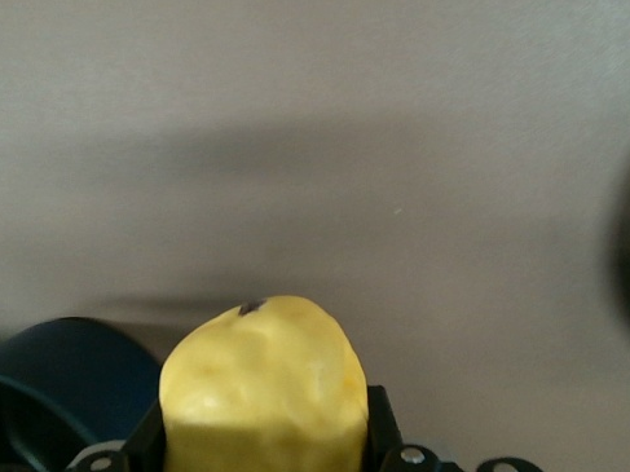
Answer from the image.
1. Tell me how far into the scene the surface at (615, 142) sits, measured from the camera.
0.246 metres.
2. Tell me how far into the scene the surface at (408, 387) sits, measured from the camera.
0.303 metres.
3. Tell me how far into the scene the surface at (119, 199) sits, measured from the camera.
0.311 metres.
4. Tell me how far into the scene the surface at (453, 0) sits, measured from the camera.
0.245 metres.
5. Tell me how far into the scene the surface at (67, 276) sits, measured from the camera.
0.334 metres.
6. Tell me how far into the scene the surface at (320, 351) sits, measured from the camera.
0.131 metres.
